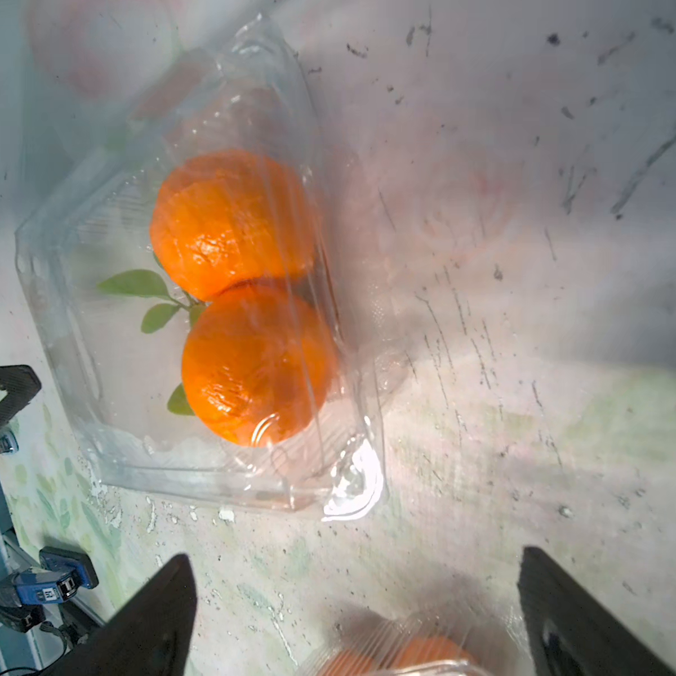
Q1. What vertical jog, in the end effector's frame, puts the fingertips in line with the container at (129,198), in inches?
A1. up: 2.3

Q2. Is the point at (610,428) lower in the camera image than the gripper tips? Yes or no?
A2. No

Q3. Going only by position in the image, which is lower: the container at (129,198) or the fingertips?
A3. The fingertips

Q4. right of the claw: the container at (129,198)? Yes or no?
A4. No

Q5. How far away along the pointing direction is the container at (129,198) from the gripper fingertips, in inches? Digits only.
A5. 7.8

